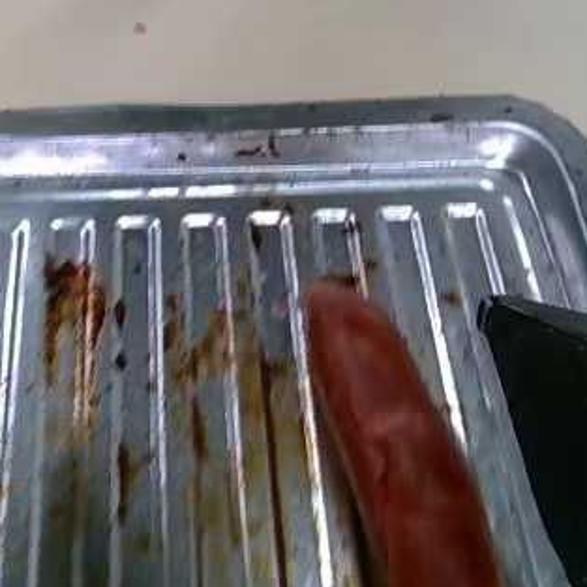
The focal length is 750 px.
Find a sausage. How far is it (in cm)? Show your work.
Position in the image: (415, 488)
Opposite edges: (360, 519), (473, 483)
Apparent span = √((473 − 360)² + (519 − 483)²) = 119 px
Physical span ≈ 1.8 cm
Depth = focal length × physical span / apparent span = 750 × 1.8 / 119 = 11.3 cm
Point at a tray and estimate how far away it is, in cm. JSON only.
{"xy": [147, 548], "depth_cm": 11.7}
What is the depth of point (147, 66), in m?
0.172
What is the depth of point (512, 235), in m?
0.146
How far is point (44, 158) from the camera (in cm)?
14.9
